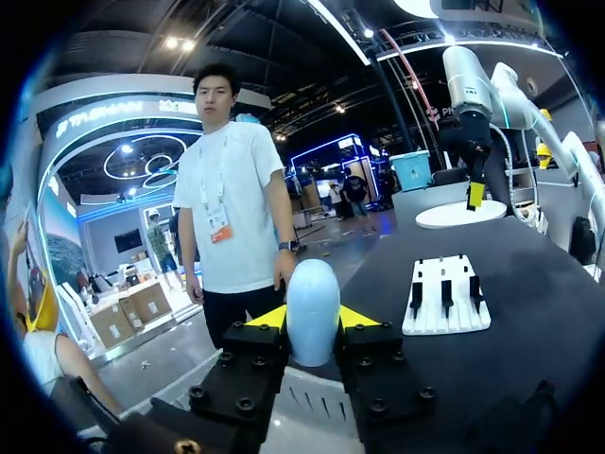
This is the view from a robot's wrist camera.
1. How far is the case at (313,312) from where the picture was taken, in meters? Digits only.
0.080
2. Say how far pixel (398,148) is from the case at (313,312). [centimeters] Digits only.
644.4
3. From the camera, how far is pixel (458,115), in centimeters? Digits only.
26.3
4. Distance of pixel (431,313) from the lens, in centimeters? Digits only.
27.7
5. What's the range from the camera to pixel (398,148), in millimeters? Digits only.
5348
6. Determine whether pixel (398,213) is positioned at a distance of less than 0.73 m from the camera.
No
